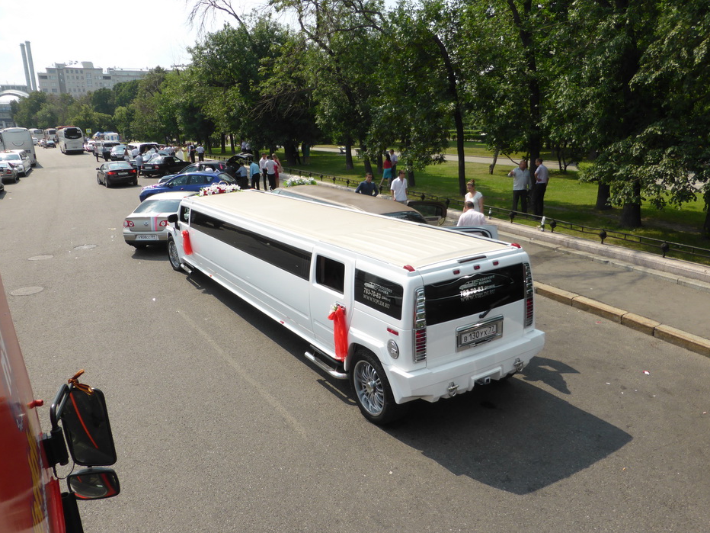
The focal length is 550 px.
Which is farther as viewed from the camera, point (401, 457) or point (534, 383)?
point (534, 383)

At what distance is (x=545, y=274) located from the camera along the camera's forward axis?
11234 millimetres

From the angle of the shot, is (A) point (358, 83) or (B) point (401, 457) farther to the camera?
(A) point (358, 83)

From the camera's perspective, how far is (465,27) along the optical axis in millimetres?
17722

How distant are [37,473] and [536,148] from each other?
1673 centimetres

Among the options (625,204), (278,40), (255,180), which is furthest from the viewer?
(278,40)

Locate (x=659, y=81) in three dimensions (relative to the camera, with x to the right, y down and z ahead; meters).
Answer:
(7.11, -4.31, 12.70)

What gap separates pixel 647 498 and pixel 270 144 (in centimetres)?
3223

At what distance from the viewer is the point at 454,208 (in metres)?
17.6

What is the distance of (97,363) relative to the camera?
313 inches

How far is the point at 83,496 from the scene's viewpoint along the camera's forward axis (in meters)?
2.46

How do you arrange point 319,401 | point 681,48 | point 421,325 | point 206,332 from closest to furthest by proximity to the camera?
1. point 421,325
2. point 319,401
3. point 206,332
4. point 681,48

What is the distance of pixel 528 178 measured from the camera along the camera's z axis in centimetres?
1648

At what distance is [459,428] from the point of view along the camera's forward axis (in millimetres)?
6087

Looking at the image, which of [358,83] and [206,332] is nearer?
[206,332]

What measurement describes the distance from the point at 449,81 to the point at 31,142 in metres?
44.6

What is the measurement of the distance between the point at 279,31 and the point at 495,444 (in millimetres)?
33028

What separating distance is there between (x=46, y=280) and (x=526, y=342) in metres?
10.5

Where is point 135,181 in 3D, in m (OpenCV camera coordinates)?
(-12.00, -4.66, 30.28)

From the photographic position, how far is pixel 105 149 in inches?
1997

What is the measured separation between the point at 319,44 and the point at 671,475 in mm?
22267

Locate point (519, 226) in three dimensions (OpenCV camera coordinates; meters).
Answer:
(4.45, -1.09, 14.70)

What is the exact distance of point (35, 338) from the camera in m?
8.86
